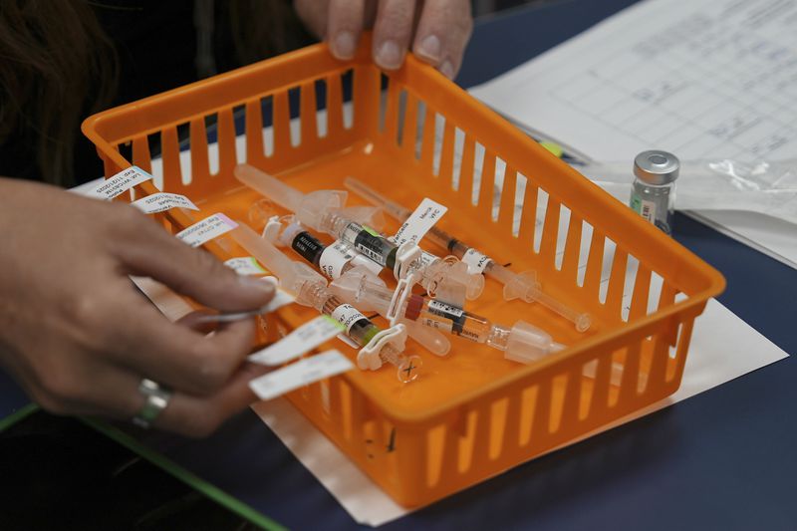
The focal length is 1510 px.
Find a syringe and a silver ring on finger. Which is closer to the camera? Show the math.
Syringe: pixel (455, 321), depth ≈ 61.5 cm
Silver ring on finger: pixel (151, 402), depth ≈ 52.2 cm
Comparison: 52.2 < 61.5
Closer to the camera: silver ring on finger
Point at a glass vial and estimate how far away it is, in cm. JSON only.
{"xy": [656, 187], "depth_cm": 64.9}
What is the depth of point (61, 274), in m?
0.512
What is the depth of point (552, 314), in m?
0.637
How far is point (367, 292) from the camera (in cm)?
63.0
